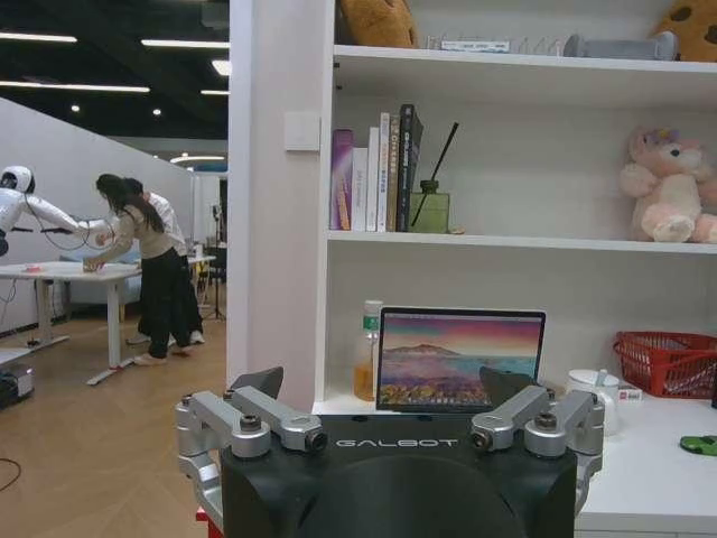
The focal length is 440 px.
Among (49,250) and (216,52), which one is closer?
(49,250)

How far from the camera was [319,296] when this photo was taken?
865 millimetres

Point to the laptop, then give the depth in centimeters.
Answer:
(459, 361), 80.4 centimeters

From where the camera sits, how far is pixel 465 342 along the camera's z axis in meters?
0.797

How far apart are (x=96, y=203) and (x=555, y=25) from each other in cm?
503.7

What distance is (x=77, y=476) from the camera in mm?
1909

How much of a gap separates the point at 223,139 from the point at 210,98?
0.578 m

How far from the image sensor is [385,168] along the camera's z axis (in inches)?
35.20

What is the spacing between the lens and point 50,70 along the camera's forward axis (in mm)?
5280

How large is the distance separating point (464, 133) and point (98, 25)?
596.0 cm

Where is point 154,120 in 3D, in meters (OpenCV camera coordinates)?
(-2.889, -2.159, 6.123)

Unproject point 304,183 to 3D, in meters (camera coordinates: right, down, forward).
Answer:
(-0.139, -0.226, 1.086)

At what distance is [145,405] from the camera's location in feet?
8.707

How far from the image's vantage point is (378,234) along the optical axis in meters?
0.850

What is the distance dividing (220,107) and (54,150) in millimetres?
2403

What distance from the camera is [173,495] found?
1789 millimetres

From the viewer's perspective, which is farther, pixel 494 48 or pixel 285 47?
pixel 285 47

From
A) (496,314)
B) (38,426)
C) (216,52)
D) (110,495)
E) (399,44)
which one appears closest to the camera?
(496,314)
